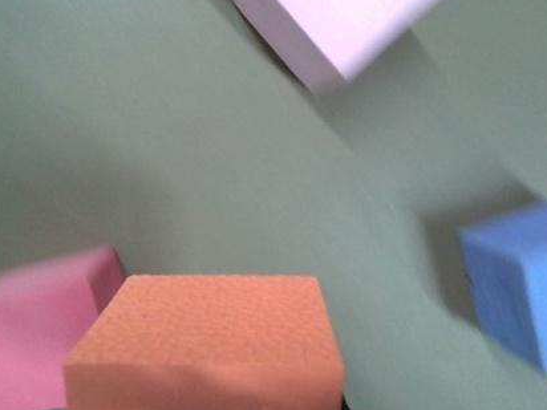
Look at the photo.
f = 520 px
<question>Estimate depth: point column 441, row 356. Use cm.</question>
<answer>29.7 cm</answer>
<question>Do you think the red cube near column 21, row 342 or the held orange cube near column 201, row 396 is closer to the camera?</question>
<answer>the held orange cube</answer>
<question>What margin of depth does point column 517, row 21 have over point column 227, row 364 (cm)?</question>
<answer>17.0 cm</answer>
<question>Give the range difference of point column 214, row 182 relative to point column 274, row 21. Use cm.</question>
<answer>4.0 cm</answer>
<question>How far back from the lens is point column 495, row 173 (cm)?</question>
<answer>28.8 cm</answer>
